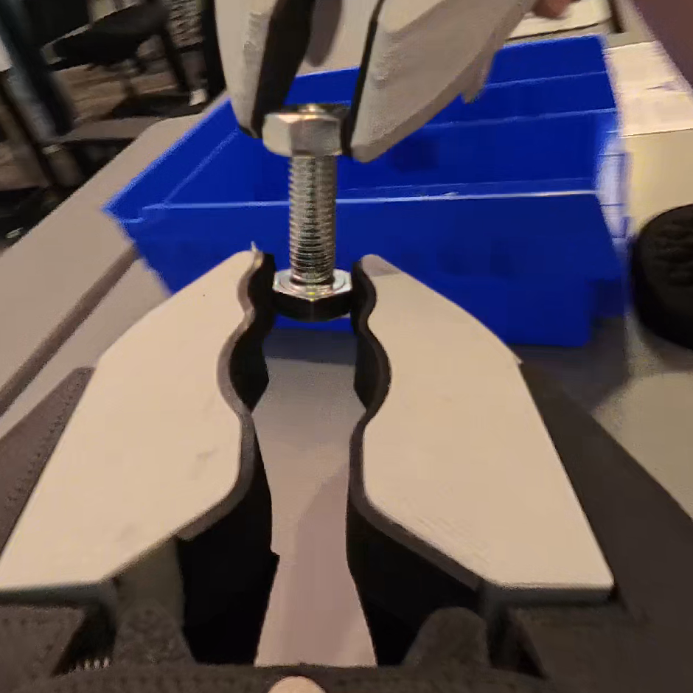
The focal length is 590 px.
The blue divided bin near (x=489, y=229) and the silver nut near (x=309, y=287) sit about 18.2 cm from each other.
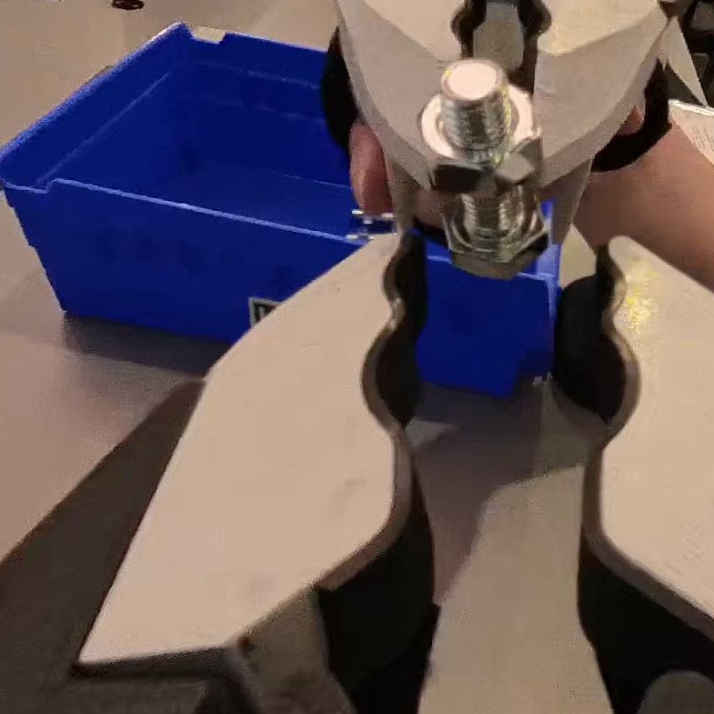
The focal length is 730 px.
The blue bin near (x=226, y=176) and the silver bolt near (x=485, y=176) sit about 49.9 cm from each other.
